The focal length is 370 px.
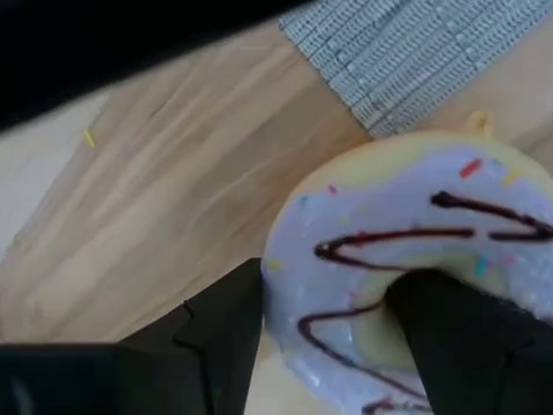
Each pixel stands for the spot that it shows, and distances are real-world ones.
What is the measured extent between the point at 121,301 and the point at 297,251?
81 millimetres

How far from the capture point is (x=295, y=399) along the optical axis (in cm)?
14.3

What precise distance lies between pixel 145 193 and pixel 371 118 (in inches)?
2.87

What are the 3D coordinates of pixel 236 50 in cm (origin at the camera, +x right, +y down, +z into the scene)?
(-1.0, -4.2, 10.1)

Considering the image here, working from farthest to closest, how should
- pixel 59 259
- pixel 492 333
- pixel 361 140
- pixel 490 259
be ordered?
pixel 59 259 > pixel 361 140 > pixel 490 259 > pixel 492 333

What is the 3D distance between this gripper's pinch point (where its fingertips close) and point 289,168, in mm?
34

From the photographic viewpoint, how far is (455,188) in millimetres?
77

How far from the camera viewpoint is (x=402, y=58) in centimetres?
9.4

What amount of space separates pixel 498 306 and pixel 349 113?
0.06 metres

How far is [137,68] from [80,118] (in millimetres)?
25

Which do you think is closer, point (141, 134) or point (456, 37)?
point (456, 37)

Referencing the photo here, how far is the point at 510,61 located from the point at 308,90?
0.171 feet

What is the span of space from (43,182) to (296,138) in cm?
8.4

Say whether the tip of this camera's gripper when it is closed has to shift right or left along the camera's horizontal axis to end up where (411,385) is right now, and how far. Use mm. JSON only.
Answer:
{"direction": "right", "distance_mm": 20}

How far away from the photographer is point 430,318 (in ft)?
0.27

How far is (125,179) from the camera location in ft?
0.39

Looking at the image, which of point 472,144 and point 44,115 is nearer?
point 472,144

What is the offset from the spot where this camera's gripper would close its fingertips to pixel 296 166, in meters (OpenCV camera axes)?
(-0.011, -0.032, 0.001)

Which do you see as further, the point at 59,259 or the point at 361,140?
the point at 59,259

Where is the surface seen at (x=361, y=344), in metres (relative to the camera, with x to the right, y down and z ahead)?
(0.022, 0.036, 0.096)

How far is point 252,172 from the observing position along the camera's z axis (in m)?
0.11

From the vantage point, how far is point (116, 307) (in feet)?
0.46

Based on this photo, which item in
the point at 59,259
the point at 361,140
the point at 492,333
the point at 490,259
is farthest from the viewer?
the point at 59,259

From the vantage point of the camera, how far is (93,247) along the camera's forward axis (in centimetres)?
13.1

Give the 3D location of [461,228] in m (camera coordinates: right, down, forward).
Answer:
(0.041, 0.005, 0.080)

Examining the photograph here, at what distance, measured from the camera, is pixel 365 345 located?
0.10 metres

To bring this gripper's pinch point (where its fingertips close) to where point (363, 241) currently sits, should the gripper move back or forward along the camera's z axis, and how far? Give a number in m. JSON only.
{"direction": "back", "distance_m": 0.023}
